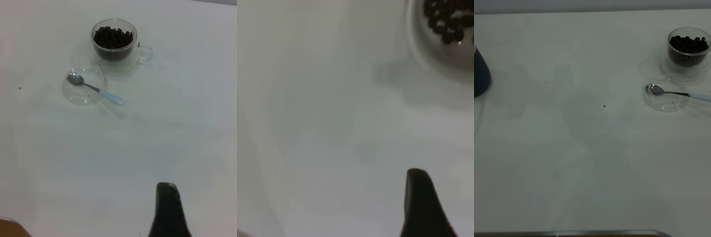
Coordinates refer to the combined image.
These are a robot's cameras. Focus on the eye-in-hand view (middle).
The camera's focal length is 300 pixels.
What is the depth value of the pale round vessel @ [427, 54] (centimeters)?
Somewhere near 23 cm.

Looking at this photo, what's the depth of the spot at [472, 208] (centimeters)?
The camera is 27 cm from the spot at [472, 208].

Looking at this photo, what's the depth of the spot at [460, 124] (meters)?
About 0.24 m.

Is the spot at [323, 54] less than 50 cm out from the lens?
yes

